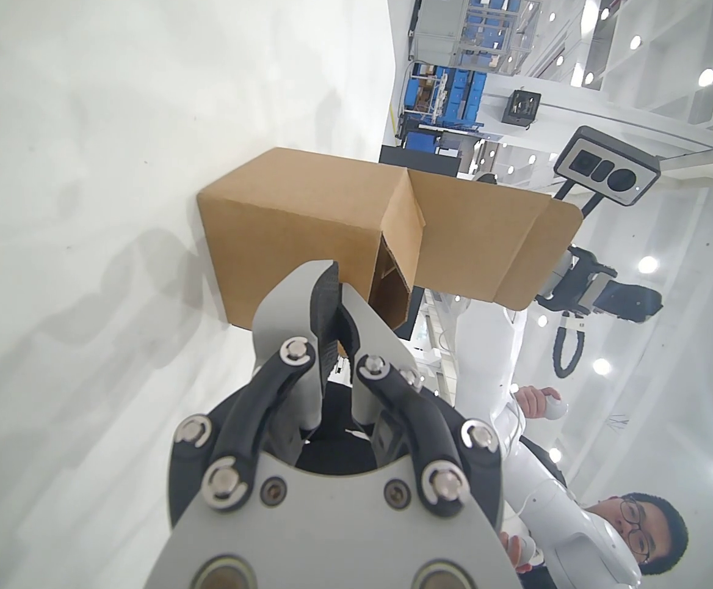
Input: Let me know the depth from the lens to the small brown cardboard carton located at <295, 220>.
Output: 12.6cm
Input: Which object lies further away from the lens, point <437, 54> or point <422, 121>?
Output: Point <422, 121>
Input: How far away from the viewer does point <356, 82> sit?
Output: 31.1cm
